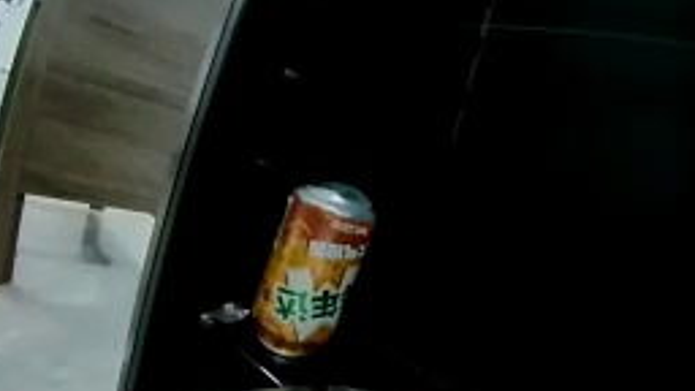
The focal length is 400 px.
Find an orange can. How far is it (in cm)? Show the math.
Position in the image: (316, 272)
Opposite edges: (280, 360), (341, 186)
Size in pixels = sqrt((341 - 280)**2 + (360 - 186)**2) = 184 px
True size ~ 12.6 cm
Depth = focal length * true size / size in pixels = 400 * 12.6 / 184 = 27.4 cm
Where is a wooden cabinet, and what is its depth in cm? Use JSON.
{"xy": [96, 112], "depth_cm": 77.6}
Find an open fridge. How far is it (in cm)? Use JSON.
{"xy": [682, 123], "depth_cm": 29.5}
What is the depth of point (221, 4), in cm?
91.3
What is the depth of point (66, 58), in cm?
71.1
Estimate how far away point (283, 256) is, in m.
0.26
